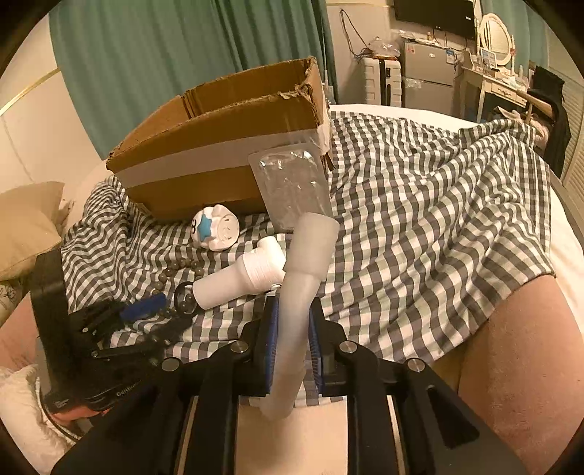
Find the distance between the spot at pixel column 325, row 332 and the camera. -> 3.5 in
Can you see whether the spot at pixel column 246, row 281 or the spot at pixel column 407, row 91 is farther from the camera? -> the spot at pixel column 407, row 91
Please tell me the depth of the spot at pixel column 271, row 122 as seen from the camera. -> 6.8 in
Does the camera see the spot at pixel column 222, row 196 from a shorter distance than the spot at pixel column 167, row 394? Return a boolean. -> false
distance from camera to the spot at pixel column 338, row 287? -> 7.6 in
